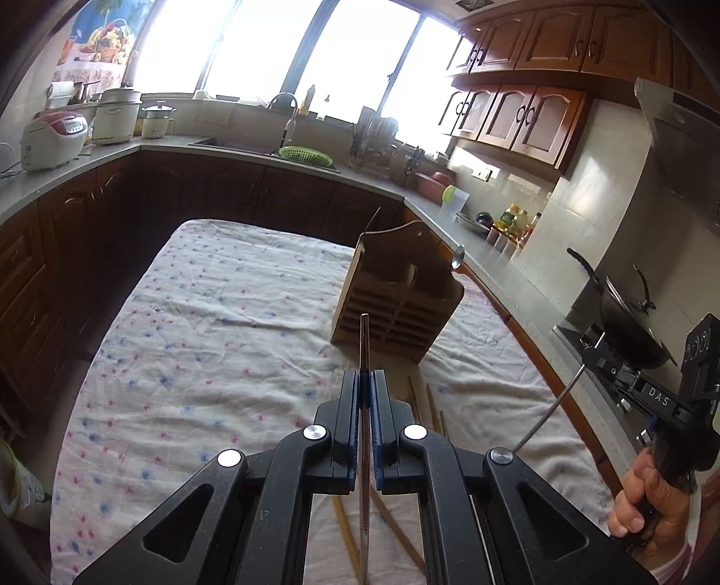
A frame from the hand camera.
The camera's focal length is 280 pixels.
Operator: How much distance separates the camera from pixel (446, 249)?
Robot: About 38.4 inches.
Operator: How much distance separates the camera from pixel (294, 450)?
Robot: About 2.5 inches.
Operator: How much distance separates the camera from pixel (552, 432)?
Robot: About 14.9 inches.
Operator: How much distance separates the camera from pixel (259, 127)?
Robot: About 53.4 inches.
